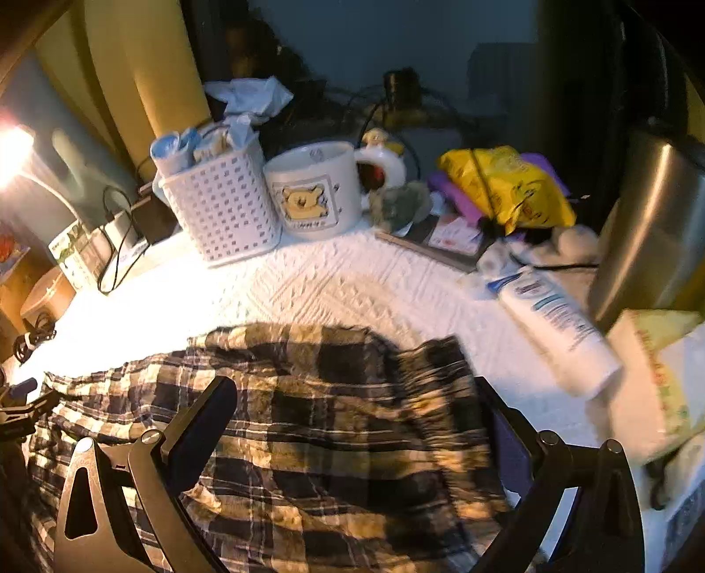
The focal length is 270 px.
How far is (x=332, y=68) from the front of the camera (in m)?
0.270

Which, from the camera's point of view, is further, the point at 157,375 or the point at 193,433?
the point at 157,375

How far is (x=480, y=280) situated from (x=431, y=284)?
40 millimetres

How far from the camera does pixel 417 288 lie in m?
0.205

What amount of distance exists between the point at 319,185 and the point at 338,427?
0.668 feet

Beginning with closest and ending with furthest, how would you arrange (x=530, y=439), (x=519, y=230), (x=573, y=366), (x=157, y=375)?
(x=530, y=439)
(x=573, y=366)
(x=157, y=375)
(x=519, y=230)

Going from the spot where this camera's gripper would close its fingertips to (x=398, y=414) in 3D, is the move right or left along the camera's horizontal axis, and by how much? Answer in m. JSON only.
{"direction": "right", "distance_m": 0.018}

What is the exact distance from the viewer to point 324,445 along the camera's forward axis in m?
0.107

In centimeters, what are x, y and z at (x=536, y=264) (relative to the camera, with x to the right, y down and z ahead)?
(16.8, -3.2, 19.9)

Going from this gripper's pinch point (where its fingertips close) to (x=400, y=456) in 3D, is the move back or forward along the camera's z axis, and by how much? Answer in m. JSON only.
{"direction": "back", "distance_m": 0.034}

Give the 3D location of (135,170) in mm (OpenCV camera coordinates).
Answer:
(-284, -174, 246)

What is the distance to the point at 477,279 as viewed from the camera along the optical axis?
0.195 meters

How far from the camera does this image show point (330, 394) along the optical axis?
0.380 feet

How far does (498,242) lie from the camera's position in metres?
0.208

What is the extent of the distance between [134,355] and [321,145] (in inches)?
11.92

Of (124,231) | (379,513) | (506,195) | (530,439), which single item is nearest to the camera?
(530,439)

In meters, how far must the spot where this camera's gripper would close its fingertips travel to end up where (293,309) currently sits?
0.100

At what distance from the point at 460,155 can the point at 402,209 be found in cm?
9.8

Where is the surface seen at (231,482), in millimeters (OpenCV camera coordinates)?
(-62, 96, 110)

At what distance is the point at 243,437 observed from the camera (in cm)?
12.1

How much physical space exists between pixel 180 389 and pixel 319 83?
1.236ft

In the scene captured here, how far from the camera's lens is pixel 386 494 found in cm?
9.0

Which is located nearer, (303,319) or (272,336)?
(272,336)

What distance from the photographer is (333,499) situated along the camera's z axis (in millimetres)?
94

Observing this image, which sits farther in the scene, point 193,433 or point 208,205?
point 208,205

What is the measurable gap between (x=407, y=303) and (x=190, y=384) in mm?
161

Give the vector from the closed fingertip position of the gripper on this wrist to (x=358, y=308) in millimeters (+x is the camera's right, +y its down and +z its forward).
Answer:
(6, -31, 73)
